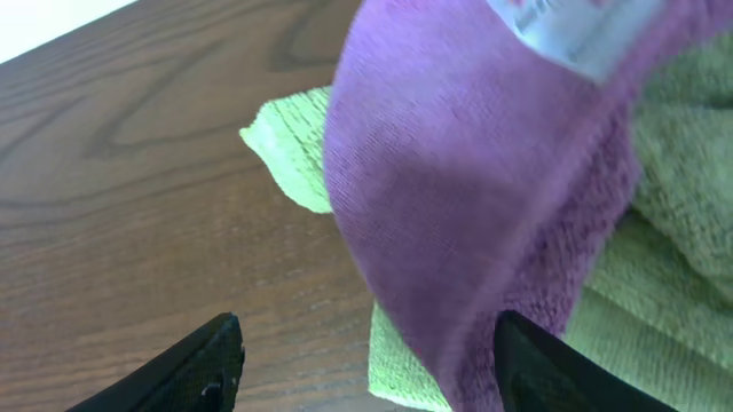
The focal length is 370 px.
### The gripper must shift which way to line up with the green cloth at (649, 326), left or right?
right

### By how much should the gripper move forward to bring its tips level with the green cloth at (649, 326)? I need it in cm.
1.7 centimeters

